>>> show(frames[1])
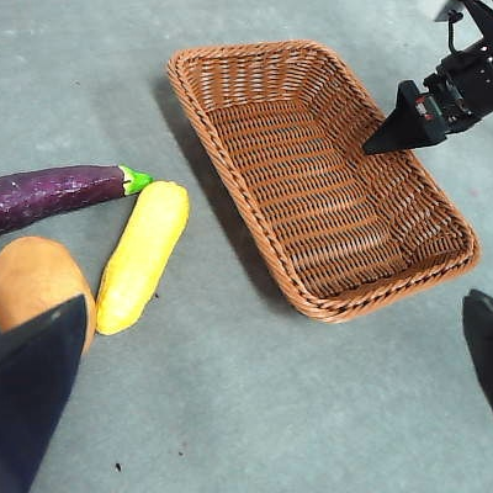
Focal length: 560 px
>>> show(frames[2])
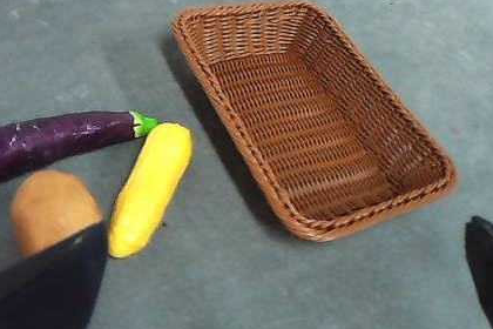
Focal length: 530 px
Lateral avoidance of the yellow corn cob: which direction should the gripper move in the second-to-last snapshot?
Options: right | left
right
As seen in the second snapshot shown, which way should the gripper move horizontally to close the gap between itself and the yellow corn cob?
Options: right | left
left
